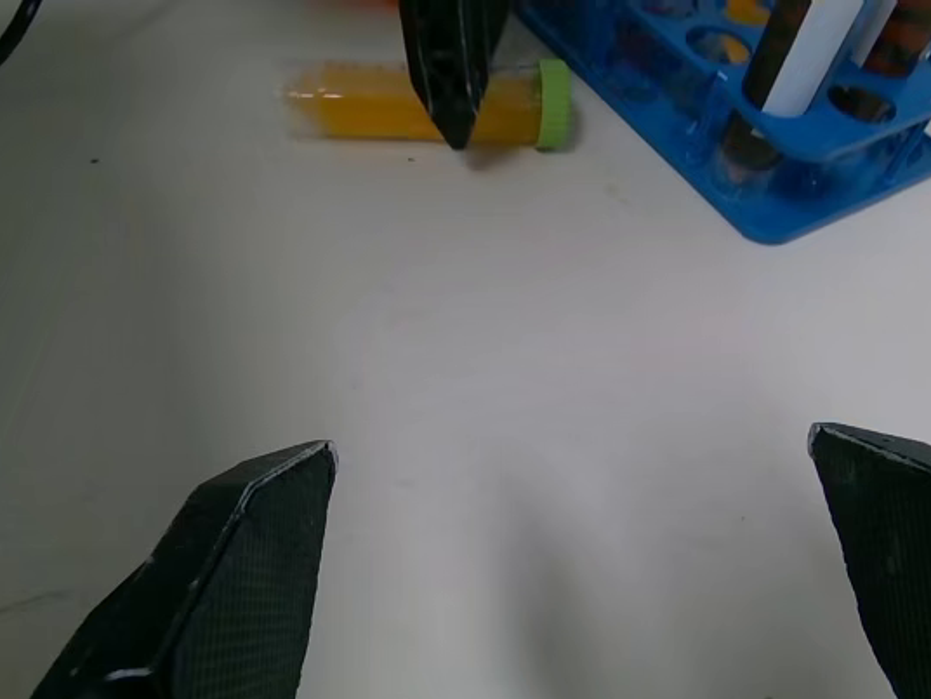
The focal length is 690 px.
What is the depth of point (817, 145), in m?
0.258
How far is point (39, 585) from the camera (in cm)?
17.4
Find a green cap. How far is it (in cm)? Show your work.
Pixel: (551, 70)
Edge pixels: (553, 148), (555, 60)
Apparent size = sqrt((555 - 553)^2 + (148 - 60)^2) = 88 px
Real size: about 3.6 cm
Depth = focal length * real size / apparent size = 690 * 3.6 / 88 = 28.2 cm
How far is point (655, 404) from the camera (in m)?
0.229
